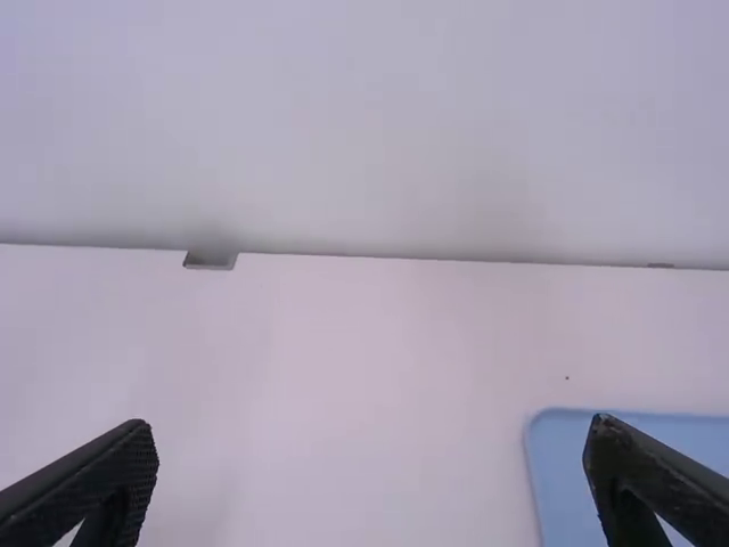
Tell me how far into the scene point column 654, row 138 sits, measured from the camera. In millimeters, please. About 446 millimeters from the camera.
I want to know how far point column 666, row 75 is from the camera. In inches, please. I'd say 15.7 inches.
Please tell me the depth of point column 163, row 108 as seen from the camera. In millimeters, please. 454 millimeters, roughly.
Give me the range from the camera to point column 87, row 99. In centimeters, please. That's 45.0 centimeters.
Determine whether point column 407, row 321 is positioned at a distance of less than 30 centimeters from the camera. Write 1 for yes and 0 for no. 0
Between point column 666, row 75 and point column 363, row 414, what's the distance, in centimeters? Around 41.7 centimeters, point to point.
